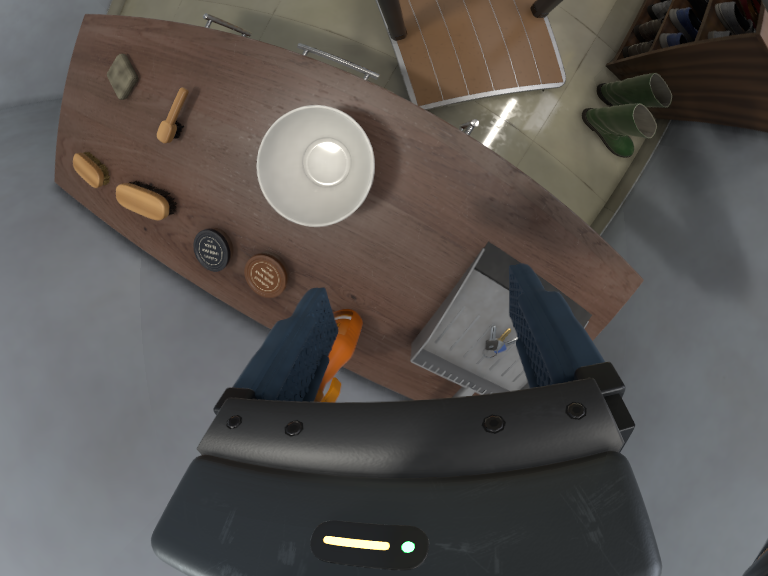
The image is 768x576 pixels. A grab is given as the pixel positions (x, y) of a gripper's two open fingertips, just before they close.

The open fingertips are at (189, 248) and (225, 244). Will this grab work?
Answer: No

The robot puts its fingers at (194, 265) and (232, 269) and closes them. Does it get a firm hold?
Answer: No

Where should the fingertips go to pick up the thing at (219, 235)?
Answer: [[204, 224], [229, 268]]

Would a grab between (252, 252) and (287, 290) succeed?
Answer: Yes

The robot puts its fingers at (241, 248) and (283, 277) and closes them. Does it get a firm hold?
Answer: No

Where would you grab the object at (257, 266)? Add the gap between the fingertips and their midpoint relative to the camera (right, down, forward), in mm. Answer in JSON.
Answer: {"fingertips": [[251, 251], [288, 291]], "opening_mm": 90, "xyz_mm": [-188, -27, 487]}

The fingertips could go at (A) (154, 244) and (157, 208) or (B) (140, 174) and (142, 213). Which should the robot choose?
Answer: B

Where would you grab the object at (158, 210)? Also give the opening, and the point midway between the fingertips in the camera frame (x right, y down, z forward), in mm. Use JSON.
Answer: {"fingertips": [[160, 178], [164, 224]], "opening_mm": 88, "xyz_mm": [-401, -155, 445]}

